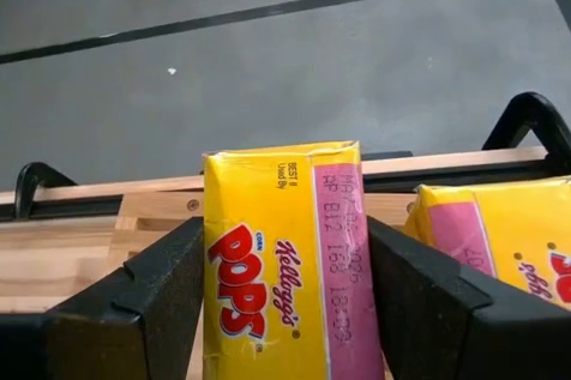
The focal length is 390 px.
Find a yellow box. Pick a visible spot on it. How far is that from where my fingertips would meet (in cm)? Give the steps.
Where the fingertips would meet: at (284, 230), depth ≈ 10.9 cm
Yellow box: at (292, 327), depth ≈ 8.6 cm
Ahead = object depth - fingertip depth = 8.6 - 10.9 = -2.3 cm
Right of the fingertips ≈ -0.1 cm
Down from the fingertips ≈ 1.8 cm
Straight-line distance = √(ahead² + right² + down²) = √((-2.3)² + (-0.1)² + 1.8²) = 2.9 cm
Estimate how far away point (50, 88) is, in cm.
193.3
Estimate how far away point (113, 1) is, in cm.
217.3
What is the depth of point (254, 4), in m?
1.872
